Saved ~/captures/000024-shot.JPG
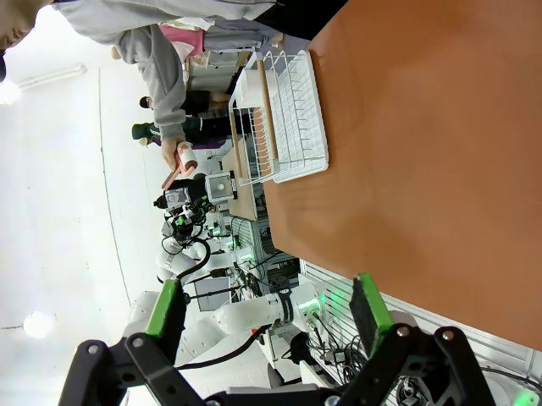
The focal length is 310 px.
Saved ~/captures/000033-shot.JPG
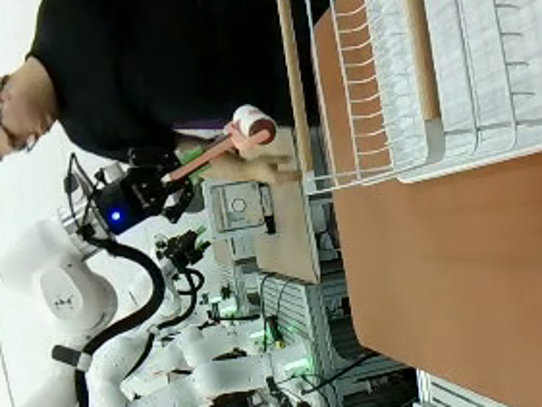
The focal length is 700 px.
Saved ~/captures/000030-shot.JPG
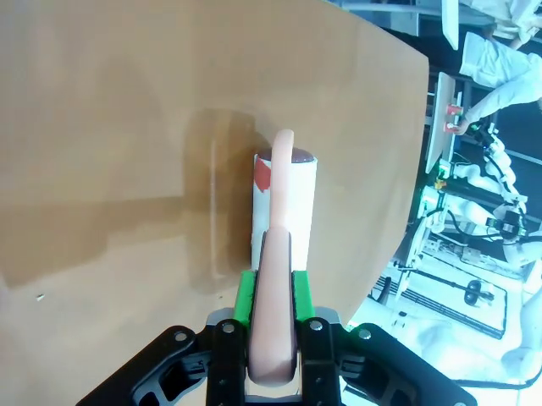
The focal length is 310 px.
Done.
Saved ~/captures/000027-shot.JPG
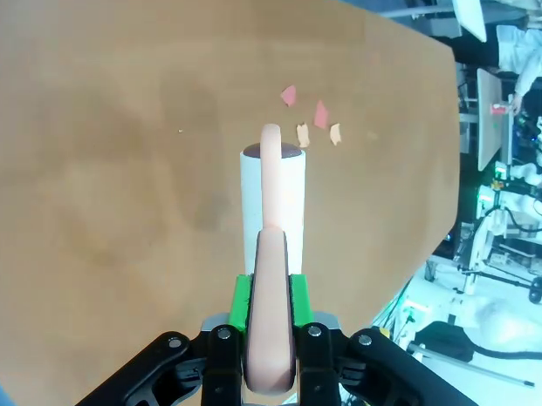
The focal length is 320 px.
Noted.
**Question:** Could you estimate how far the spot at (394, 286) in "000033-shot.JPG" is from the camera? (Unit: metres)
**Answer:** About 1.10m from the camera.

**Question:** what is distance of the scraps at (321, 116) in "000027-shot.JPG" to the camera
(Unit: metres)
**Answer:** Approximately 0.39m.

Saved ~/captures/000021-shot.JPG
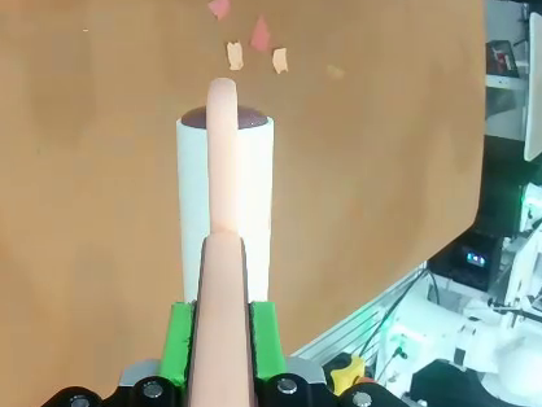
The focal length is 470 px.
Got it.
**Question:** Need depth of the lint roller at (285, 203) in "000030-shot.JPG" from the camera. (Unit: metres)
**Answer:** Approximately 0.17m.

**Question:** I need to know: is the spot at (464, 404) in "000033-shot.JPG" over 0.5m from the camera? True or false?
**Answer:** True

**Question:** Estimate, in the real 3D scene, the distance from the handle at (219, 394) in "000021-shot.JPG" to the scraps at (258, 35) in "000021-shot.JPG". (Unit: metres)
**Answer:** My estimate is 0.43m.

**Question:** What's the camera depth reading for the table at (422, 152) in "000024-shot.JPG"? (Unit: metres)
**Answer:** It's roughly 0.44m from the lens.

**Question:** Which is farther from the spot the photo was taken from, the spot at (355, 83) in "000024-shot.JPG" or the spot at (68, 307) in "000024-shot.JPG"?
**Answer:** I'd go with the spot at (68, 307) in "000024-shot.JPG".

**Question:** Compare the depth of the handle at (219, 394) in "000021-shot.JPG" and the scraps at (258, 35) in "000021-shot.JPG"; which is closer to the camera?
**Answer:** The handle is the nearer one.

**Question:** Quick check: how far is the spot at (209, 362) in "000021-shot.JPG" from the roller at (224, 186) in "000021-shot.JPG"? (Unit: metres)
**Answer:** I get 0.07m.

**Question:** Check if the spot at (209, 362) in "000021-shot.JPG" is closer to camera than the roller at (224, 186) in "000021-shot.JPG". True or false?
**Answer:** True

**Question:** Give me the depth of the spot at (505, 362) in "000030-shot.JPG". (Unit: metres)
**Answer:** The depth is 0.68m.

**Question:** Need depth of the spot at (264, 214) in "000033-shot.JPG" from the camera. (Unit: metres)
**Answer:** It's about 2.72m away.

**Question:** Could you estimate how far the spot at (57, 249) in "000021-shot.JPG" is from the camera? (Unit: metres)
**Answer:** It's roughly 0.36m from the lens.

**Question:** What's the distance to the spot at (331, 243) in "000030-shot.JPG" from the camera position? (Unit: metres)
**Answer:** 0.39m, roughly.

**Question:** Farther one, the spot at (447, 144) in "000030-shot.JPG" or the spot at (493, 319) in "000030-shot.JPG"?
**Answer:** Looks like the spot at (493, 319) in "000030-shot.JPG".

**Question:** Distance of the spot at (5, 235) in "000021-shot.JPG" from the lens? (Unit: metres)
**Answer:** Approximately 0.32m.

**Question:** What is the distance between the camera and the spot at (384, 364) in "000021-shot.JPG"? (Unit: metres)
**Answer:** It's 1.04m away.

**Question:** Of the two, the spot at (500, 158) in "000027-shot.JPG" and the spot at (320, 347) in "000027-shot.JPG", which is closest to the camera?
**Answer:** The spot at (320, 347) in "000027-shot.JPG", by the look of it.

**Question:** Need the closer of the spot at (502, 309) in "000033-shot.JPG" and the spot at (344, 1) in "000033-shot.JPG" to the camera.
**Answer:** The spot at (502, 309) in "000033-shot.JPG" is nearer the lens.

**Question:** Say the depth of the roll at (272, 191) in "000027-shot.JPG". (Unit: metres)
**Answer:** I'd say 0.16m.

